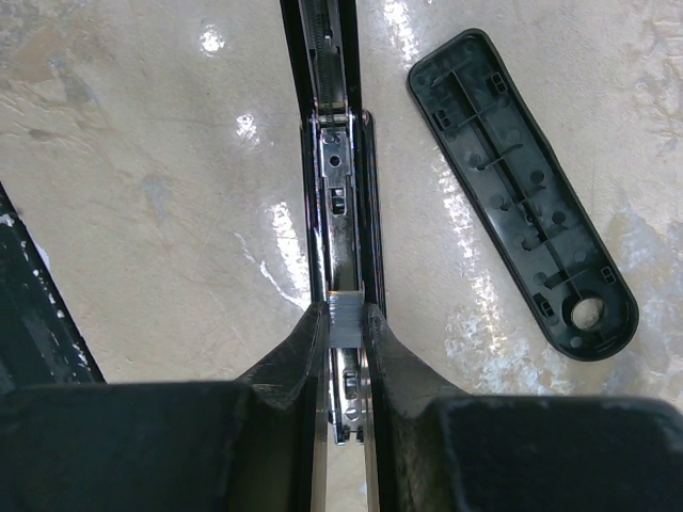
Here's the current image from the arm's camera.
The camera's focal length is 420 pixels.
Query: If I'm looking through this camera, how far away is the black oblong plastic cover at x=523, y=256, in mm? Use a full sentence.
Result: The estimated depth of the black oblong plastic cover at x=523, y=256 from the camera is 190 mm.
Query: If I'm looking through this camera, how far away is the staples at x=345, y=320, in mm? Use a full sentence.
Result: The estimated depth of the staples at x=345, y=320 from the camera is 151 mm.
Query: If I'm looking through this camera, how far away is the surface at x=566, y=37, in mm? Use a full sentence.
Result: The estimated depth of the surface at x=566, y=37 from the camera is 172 mm.
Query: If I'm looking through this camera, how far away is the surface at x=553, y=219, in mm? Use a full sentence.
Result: The estimated depth of the surface at x=553, y=219 from the camera is 185 mm.
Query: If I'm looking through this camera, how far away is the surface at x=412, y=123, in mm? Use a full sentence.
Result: The estimated depth of the surface at x=412, y=123 from the camera is 183 mm.
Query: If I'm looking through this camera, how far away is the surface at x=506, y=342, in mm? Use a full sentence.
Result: The estimated depth of the surface at x=506, y=342 from the camera is 202 mm.
